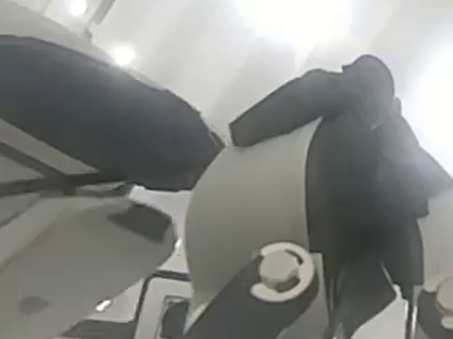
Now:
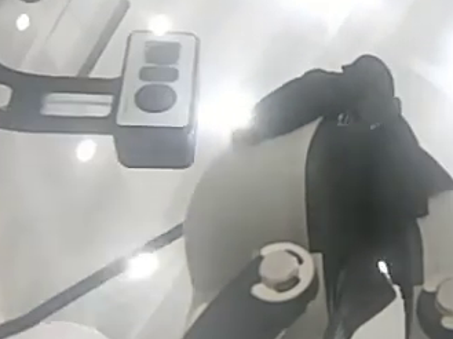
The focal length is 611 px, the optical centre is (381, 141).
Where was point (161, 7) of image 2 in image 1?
[125, 37]
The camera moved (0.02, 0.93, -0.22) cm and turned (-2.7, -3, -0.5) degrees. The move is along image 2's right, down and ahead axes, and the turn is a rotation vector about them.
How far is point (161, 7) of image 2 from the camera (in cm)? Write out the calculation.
In image 1: (125, 37)
Lens distortion: small
Corrected for the turn = (125, 37) rotated by (2.7, 3, 0.5) degrees = (161, 7)
Parallax in x = 161 − 161 = 0 px, too small to triangulate
Estimated depth ≈ 586.5 cm
